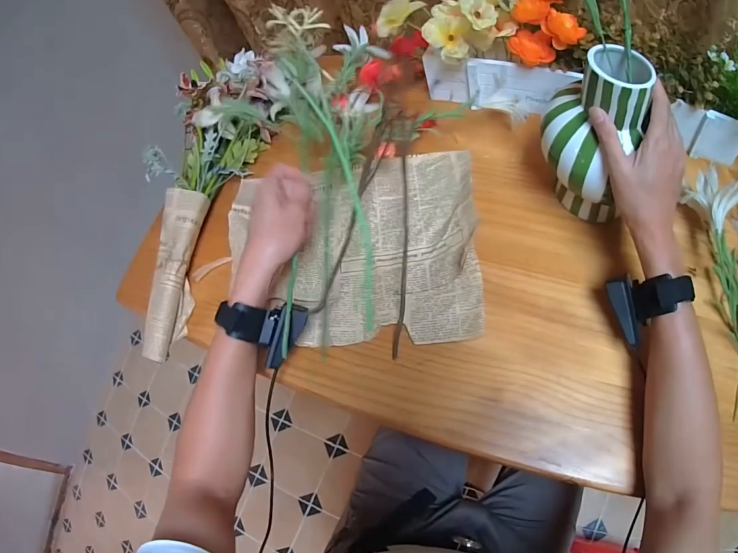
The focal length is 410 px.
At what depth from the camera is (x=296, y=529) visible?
41.72 inches

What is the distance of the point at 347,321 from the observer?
0.469 m

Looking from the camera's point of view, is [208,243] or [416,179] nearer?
[416,179]

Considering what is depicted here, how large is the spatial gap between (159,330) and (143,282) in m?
0.144

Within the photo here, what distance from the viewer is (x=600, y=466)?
331 mm

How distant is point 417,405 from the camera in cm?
41.3

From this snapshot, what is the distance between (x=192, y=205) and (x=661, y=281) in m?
0.597

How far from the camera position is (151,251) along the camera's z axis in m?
0.613

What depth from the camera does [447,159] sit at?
53.4cm

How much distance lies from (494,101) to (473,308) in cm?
28.3

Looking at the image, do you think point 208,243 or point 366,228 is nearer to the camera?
point 366,228

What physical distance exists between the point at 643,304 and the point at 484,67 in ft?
1.229

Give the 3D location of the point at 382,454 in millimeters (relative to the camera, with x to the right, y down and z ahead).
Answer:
(21, 265, 565)

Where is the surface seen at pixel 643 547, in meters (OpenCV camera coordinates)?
(0.241, 0.234, 0.231)

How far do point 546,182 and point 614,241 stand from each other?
0.119m

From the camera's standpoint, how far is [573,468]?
1.113 feet

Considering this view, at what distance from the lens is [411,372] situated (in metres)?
0.431

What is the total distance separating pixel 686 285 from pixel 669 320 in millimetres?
41

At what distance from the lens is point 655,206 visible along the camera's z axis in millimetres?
300

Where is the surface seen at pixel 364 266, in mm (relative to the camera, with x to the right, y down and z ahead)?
(-6, -12, 498)
